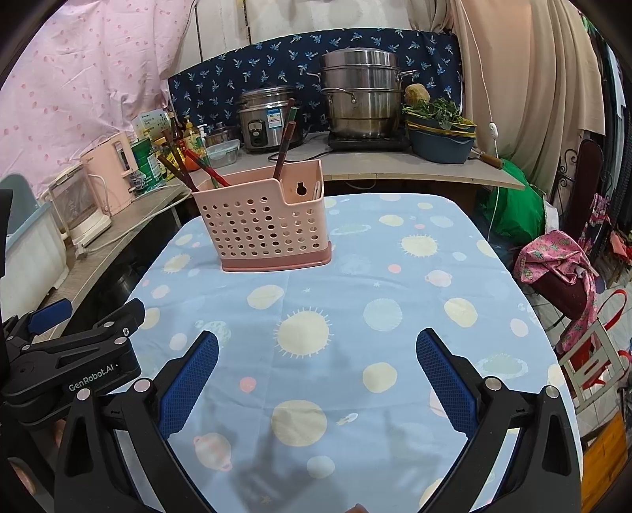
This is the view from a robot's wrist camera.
Query: what is distance between the surface at <363, 268> and the surface at <413, 398>
Reply in plain English.
Result: Around 19.8 centimetres.
Query: Is distance camera to the surface at <371, 238> smaller than 50 centimetres? Reply YES or NO.
Result: YES
Query: Q: distance between the surface at <258, 83> and the surface at <371, 238>? Reply in plain English.
Result: Roughly 100.2 centimetres.
Query: Estimate the distance that separates the surface at <225, 72> and the surface at <277, 233>. Reply in plain English.
Result: 107.9 centimetres or so.
Query: Of the two, the surface at <283, 393> and the surface at <225, 72>, which one is farther back? Reply in plain English.
Result: The surface at <225, 72> sits farther back.
